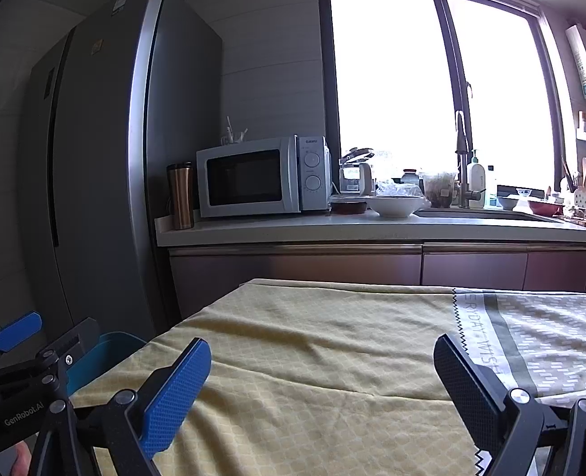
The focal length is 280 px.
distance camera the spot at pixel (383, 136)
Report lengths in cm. 121.9 cm
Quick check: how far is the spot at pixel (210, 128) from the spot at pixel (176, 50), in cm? 41.1 cm
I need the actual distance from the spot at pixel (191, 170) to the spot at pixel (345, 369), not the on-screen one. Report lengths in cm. 73.7 cm
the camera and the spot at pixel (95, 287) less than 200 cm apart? Yes
